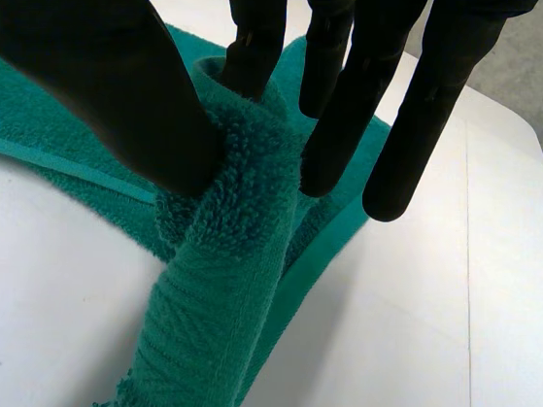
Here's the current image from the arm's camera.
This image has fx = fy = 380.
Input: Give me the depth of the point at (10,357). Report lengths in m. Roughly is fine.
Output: Depth: 0.14 meters.
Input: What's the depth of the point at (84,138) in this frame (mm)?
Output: 217 millimeters.
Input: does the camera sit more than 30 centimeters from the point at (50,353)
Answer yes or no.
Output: No.
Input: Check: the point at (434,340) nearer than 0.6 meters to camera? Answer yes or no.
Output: Yes.
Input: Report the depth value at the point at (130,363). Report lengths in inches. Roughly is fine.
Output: It's 6 inches away.
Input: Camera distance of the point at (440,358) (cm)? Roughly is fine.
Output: I'd estimate 22 centimeters.
